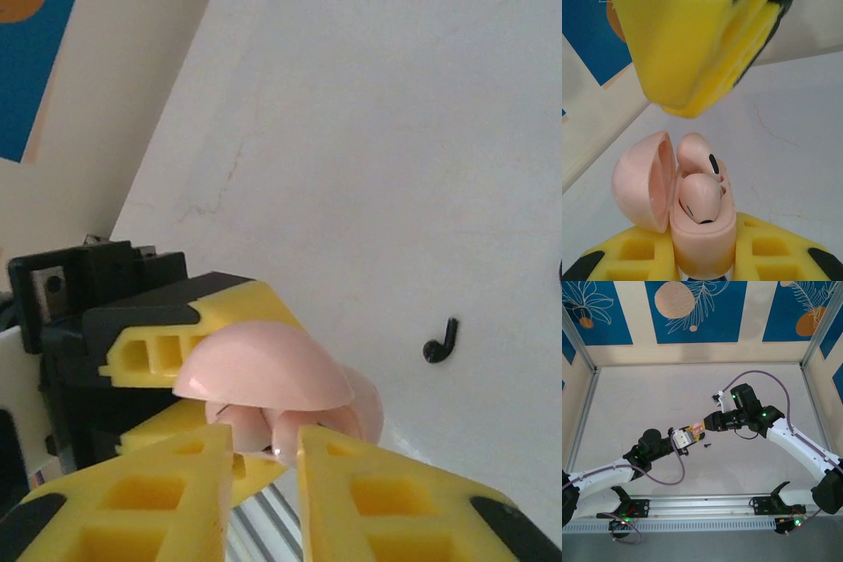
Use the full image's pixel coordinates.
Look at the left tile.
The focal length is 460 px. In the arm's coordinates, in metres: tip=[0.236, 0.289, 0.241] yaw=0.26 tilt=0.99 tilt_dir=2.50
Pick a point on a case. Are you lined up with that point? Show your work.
Case: pixel (259, 369)
Spot straight below the gripper: (549, 416)
Error right in the picture ≈ -0.004 m
Error up in the picture ≈ 0.016 m
Picture right, in the arm's axes = (cos(yaw), sin(yaw)) = (cos(0.26), sin(0.26)) = (0.966, 0.257)
Picture up, in the arm's axes = (-sin(yaw), cos(yaw)) = (-0.257, 0.966)
Move = error right · picture right + error up · picture up = -0.004 · (0.966, 0.257) + 0.016 · (-0.257, 0.966) = (-0.008, 0.014) m
New position = tip + move = (0.236, 0.289) + (-0.008, 0.014) = (0.228, 0.303) m
Distance to move = √((-0.008)² + 0.014²) = 0.016 m
Lined up (within 0.02 m)? 0.016 < 0.02, so yes
